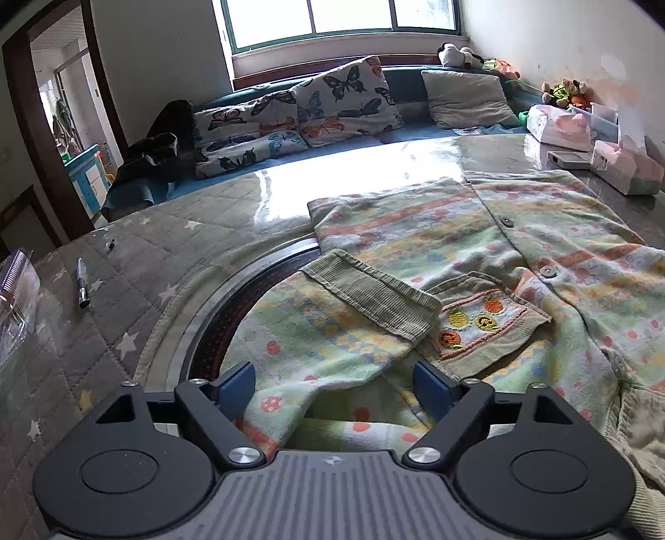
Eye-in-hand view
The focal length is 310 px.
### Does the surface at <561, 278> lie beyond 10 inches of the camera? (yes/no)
No.

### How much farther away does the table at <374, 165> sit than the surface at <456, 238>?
5.5 inches.

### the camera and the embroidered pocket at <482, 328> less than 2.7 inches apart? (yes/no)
No.

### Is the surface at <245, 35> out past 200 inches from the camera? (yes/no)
No.

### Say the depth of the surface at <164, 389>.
6.9 inches.

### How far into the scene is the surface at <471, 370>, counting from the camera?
6.1 inches.

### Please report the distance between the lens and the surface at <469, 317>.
7.1 inches.

